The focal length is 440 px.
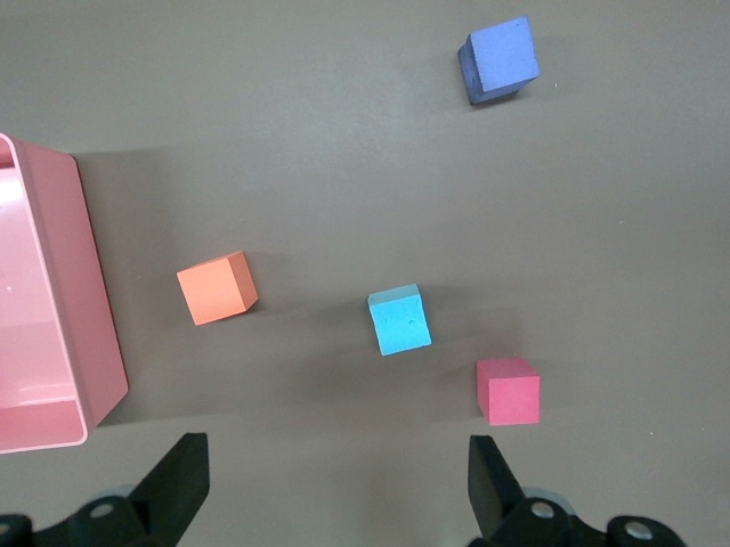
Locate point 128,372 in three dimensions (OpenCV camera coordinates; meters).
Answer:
(-0.307, 0.120, 0.561)

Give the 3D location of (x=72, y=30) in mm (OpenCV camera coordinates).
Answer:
(-328, -275, 486)

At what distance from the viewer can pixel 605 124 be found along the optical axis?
1.662 feet

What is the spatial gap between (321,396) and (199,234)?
0.252 meters

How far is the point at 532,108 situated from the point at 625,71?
11.2 centimetres

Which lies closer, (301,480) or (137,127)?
(137,127)

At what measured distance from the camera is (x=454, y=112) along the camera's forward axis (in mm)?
504

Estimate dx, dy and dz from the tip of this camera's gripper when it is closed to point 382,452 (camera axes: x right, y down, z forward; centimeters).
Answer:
(2.9, 16.9, 42.0)

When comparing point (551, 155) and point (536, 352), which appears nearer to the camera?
point (551, 155)

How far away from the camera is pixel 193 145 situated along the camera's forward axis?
0.509 metres

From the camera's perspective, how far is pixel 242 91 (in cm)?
49.9

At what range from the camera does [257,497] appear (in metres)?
0.596

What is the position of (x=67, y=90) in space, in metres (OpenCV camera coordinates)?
(-0.341, -0.213, 0.497)

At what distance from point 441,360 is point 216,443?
316 millimetres

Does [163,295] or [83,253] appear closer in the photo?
[83,253]

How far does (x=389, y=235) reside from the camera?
0.530 meters

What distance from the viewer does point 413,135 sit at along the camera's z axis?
508mm

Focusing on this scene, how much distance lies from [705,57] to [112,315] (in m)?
0.759

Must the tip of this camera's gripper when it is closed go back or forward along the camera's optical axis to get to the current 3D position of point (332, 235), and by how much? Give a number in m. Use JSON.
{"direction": "forward", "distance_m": 0.365}

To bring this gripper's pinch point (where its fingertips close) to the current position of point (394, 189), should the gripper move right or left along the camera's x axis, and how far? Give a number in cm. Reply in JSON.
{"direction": "right", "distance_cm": 4.0}

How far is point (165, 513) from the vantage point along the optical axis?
0.119 meters

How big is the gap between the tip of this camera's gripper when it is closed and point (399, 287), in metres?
0.384

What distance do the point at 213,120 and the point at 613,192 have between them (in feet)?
1.556

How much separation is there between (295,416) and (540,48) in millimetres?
530

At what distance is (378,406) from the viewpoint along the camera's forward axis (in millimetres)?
572
